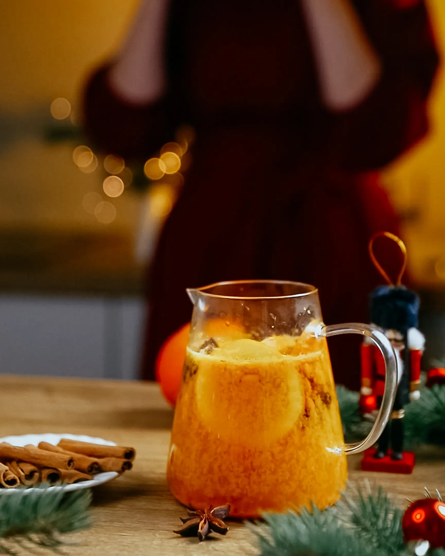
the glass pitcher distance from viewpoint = 23.5 inches.
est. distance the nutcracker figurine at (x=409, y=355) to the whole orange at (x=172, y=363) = 7.5 inches.
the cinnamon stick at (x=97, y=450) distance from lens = 25.7 inches.
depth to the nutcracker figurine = 27.2 inches.
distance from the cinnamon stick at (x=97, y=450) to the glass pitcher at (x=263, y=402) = 4.9 inches.
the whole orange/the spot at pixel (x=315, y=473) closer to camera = The spot at pixel (x=315, y=473).
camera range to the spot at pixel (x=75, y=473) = 24.6 inches.
